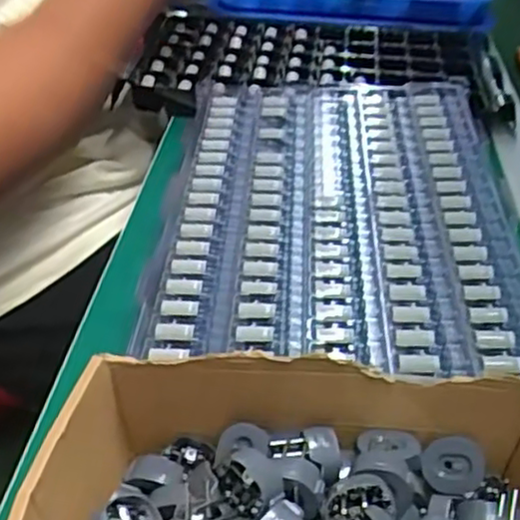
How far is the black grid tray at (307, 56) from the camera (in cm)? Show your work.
Edges: (139, 61), (477, 88)
Actual size ≈ 33.8 cm
Size in pixels = √((477 − 139)² + (88 − 61)²) = 339 px
Focal length ≈ 700 px
Distance = focal length × actual size ÷ size in pixels = 700 × 33.8 ÷ 339 = 69.8 cm
